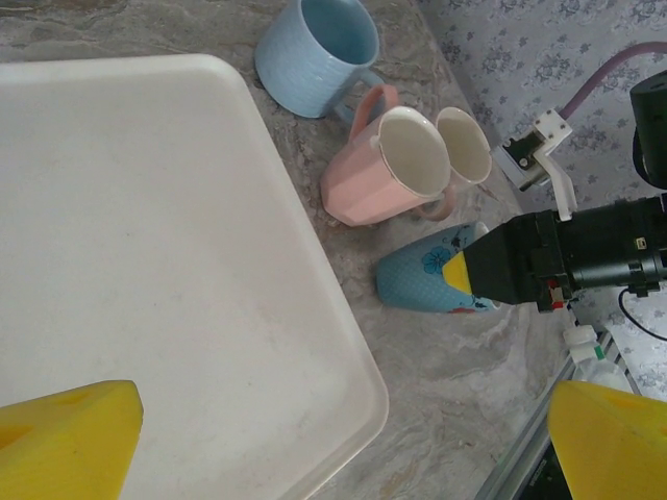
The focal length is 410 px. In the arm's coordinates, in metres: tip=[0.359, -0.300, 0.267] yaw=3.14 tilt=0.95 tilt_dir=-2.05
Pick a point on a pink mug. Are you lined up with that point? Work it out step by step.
Pink mug: pixel (380, 168)
Where the gripper would land if lowered vertically: (155, 404)
Gap right in the image ≈ 0.124 m
Gap up in the image ≈ 0.177 m
Image right, in the arm's axes = (cos(yaw), sin(yaw)) = (cos(3.14), sin(3.14)) = (-1.000, 0.002)
Image up, in the arm's axes = (-sin(yaw), cos(yaw)) = (-0.002, -1.000)
Move = gap right × image right + gap up × image up = 0.124 × (-1.000, 0.002) + 0.177 × (-0.002, -1.000) = (-0.124, -0.177) m
New position = tip + move = (0.359, -0.300) + (-0.124, -0.177) = (0.235, -0.477) m
Length of the move = √((-0.124)² + (-0.177)²) = 0.216 m
Lined up (within 0.02 m)? 0.216 ≥ 0.02, so no
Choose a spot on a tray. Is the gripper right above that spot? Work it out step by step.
Tray: pixel (157, 261)
Where the gripper would land if lowered vertically: (155, 404)
Gap right in the image ≈ -0.014 m
Gap up in the image ≈ 0.103 m
Image right, in the arm's axes = (cos(yaw), sin(yaw)) = (cos(3.14), sin(3.14)) = (-1.000, 0.002)
Image up, in the arm's axes = (-sin(yaw), cos(yaw)) = (-0.002, -1.000)
Move = gap right × image right + gap up × image up = -0.014 × (-1.000, 0.002) + 0.103 × (-0.002, -1.000) = (0.014, -0.103) m
New position = tip + move = (0.359, -0.300) + (0.014, -0.103) = (0.373, -0.403) m
Length of the move = √(0.014² + (-0.103)²) = 0.104 m
Lined up (within 0.02 m)? 0.104 ≥ 0.02, so no
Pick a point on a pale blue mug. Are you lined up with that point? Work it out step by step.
Pale blue mug: pixel (314, 53)
Where the gripper would land if lowered vertically: (155, 404)
Gap right in the image ≈ 0.073 m
Gap up in the image ≈ 0.289 m
Image right, in the arm's axes = (cos(yaw), sin(yaw)) = (cos(3.14), sin(3.14)) = (-1.000, 0.002)
Image up, in the arm's axes = (-sin(yaw), cos(yaw)) = (-0.002, -1.000)
Move = gap right × image right + gap up × image up = 0.073 × (-1.000, 0.002) + 0.289 × (-0.002, -1.000) = (-0.074, -0.289) m
New position = tip + move = (0.359, -0.300) + (-0.074, -0.289) = (0.285, -0.589) m
Length of the move = √((-0.074)² + (-0.289)²) = 0.298 m
Lined up (within 0.02 m)? 0.298 ≥ 0.02, so no
